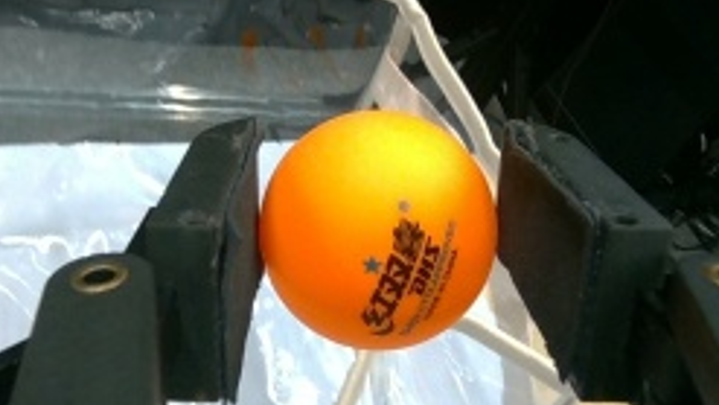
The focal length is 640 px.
**Seen from the camera, does the bag at <21, 71> have to move closer or farther to get over to the orange ball at <376, 211>?**
closer

**If the robot picked up the bag at <21, 71>, would it need to carry it left or right to reach the orange ball at <376, 211>?**
right

**Would the orange ball at <376, 211> be narrow enough to fit between fingers spread 20 millimetres apart?**
no

**To place the bag at <21, 71> at the orange ball at <376, 211>, would a person move it down or up in the picture?**
down

